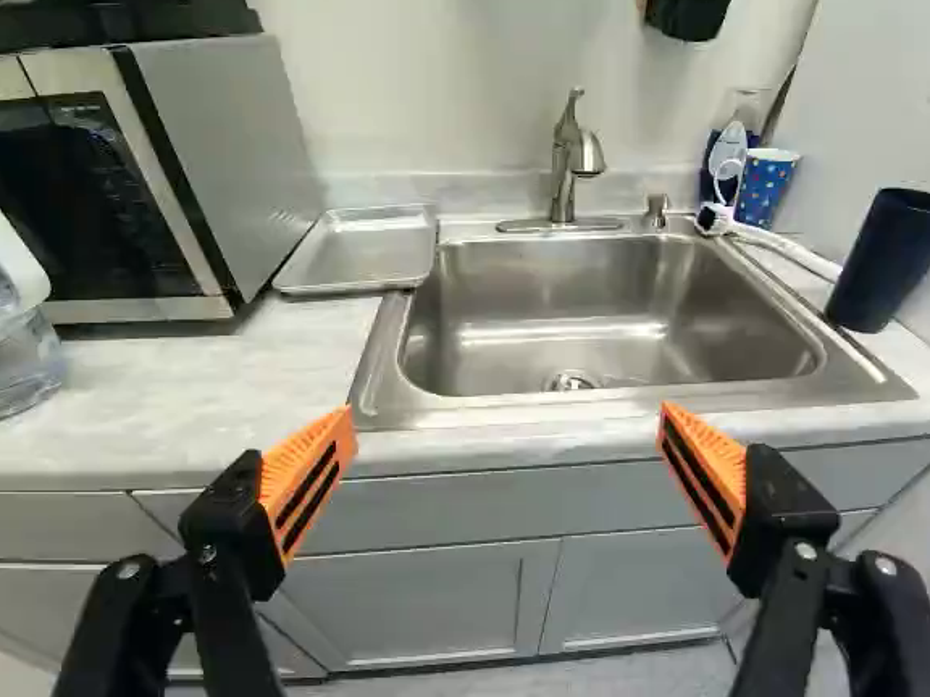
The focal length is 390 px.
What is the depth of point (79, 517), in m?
0.393
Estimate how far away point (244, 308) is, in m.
0.556
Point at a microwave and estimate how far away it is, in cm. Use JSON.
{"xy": [197, 165], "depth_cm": 41.8}
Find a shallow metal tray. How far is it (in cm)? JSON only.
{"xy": [359, 250], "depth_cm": 68.8}
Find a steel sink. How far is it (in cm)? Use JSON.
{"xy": [609, 320], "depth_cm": 82.9}
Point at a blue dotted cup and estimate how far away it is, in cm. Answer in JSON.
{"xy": [764, 186], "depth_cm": 69.2}
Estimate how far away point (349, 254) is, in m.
0.676
